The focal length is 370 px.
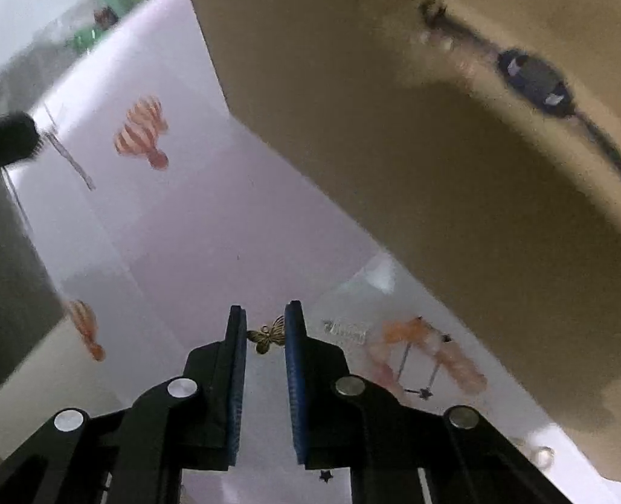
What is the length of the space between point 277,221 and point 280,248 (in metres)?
0.014

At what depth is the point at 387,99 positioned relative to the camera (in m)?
0.082

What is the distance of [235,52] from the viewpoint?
0.127 m

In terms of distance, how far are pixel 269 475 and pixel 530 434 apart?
0.119 metres

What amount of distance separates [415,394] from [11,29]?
1639mm

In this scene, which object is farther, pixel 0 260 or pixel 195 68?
pixel 0 260

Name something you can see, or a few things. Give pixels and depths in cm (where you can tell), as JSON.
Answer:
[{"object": "thin silver chain", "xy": [71, 160]}, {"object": "pink tablecloth", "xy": [176, 245], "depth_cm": 17.5}, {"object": "dark wristwatch", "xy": [538, 82], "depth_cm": 18.7}, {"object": "small gold butterfly charm", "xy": [269, 338]}, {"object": "black star earring", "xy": [423, 393], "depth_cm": 14.7}]

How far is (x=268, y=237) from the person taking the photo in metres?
0.174

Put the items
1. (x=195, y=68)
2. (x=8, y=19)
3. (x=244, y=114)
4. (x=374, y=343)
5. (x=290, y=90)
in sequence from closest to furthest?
1. (x=290, y=90)
2. (x=374, y=343)
3. (x=244, y=114)
4. (x=195, y=68)
5. (x=8, y=19)

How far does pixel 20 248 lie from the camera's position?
74.3 centimetres

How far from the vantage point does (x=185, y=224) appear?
17.8 cm

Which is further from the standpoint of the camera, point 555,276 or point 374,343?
point 374,343

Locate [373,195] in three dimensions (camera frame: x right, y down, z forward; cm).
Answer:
(2.3, -2.0, 13.2)

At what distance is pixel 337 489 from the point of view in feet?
0.440

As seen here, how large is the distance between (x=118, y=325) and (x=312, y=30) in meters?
0.154

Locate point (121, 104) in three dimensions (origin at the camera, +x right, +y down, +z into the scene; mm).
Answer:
(-125, -99, 211)

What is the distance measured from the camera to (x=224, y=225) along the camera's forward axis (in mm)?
178

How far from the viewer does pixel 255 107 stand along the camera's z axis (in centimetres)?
15.7
